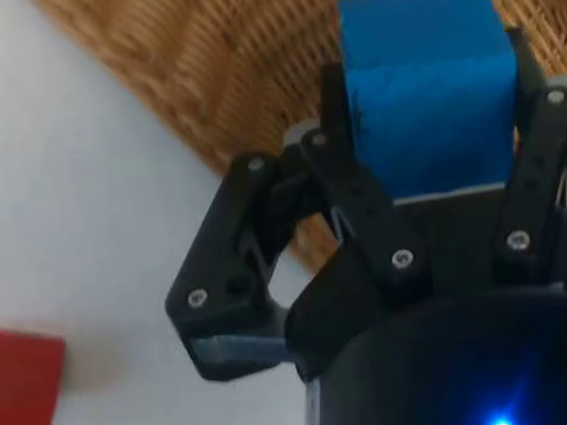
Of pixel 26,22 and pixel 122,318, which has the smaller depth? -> Pixel 26,22.
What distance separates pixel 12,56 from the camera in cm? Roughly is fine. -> 36 centimetres.
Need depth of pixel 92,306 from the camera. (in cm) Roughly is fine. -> 45 centimetres.
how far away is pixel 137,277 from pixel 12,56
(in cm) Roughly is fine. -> 14 centimetres.
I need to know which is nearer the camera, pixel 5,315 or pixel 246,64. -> Pixel 246,64.
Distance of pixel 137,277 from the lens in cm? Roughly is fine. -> 44 centimetres.
